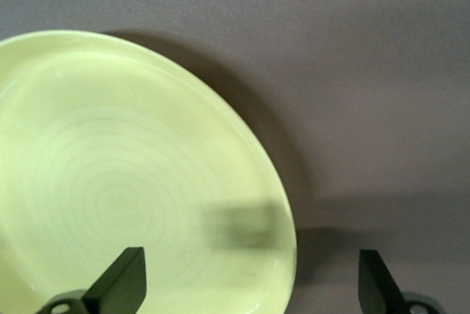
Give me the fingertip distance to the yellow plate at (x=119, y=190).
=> 7.4cm
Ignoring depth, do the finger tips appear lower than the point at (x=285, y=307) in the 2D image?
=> no
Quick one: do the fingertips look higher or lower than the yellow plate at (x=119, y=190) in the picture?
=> lower
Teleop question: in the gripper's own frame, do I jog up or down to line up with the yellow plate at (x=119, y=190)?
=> up
